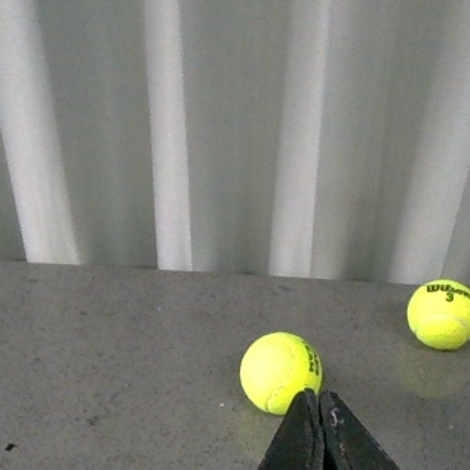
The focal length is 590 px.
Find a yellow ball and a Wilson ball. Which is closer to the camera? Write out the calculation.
Yellow ball: at (280, 363), depth ≈ 46.6 cm
Wilson ball: at (442, 312), depth ≈ 55.6 cm
Compare the depths: 46.6 < 55.6
Closer to the camera: yellow ball
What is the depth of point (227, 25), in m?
0.562
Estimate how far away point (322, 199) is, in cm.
64.0
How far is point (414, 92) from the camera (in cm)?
59.4
